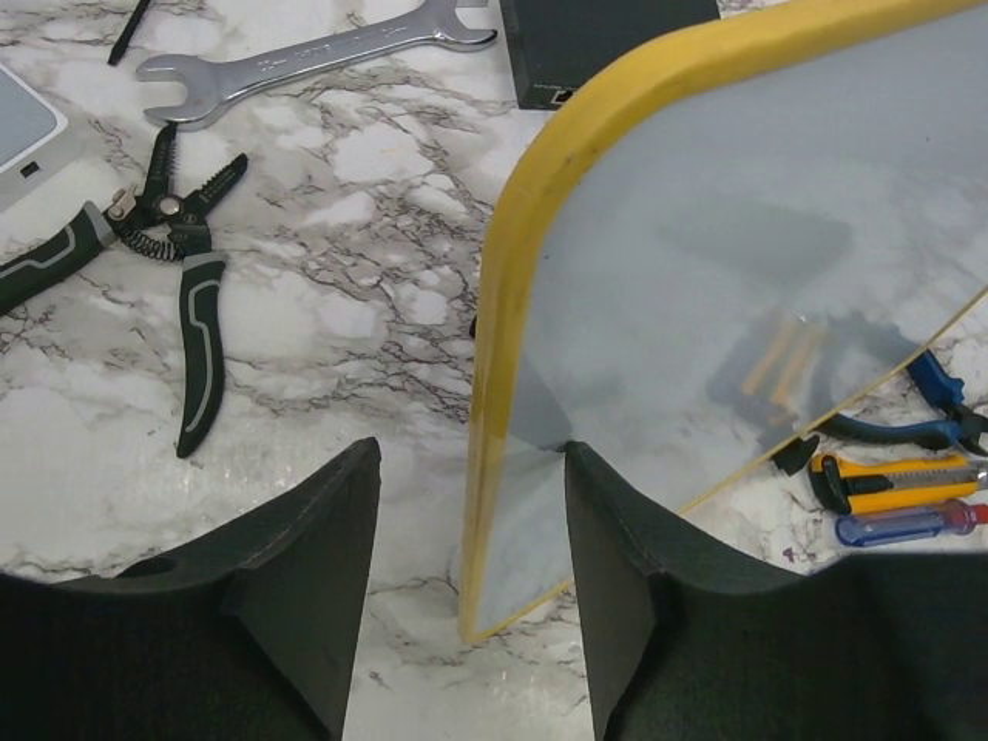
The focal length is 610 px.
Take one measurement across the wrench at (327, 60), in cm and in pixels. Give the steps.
Actual size ≈ 18.5 cm
Edge pixels: (186, 90), (481, 29)
Size in pixels = √((481 − 186)² + (90 − 29)²) = 301 px
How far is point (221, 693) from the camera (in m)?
0.07
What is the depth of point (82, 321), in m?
0.29
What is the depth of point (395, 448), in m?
0.32
